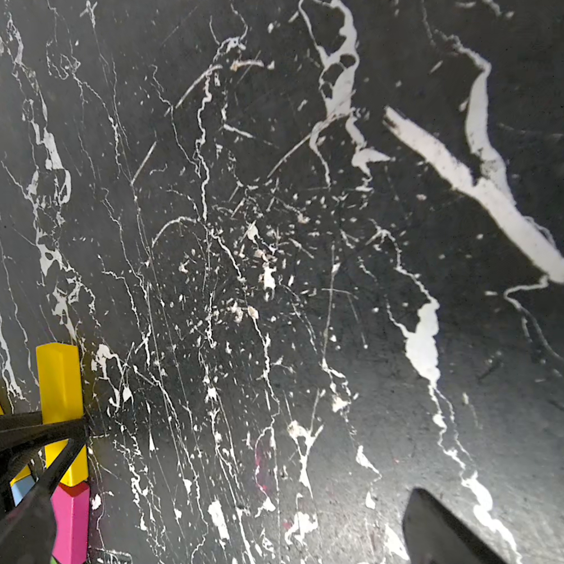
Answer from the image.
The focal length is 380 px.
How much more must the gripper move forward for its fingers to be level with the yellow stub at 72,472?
Approx. 12.2 cm.
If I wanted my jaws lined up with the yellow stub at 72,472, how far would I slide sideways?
Left by 11.4 cm.
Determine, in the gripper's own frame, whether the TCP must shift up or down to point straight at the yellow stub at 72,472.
Down.
